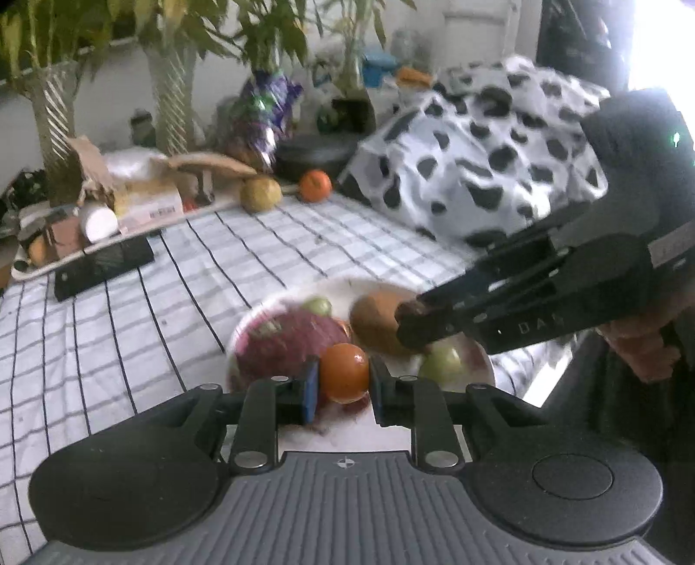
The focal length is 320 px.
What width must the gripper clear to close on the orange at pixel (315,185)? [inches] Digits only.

2.1

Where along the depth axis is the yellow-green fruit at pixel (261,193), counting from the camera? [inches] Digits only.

17.6

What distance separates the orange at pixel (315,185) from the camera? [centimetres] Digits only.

48.8

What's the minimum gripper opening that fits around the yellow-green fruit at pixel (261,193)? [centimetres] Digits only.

6.2

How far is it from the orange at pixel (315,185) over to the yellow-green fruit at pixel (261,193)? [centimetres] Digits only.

8.8

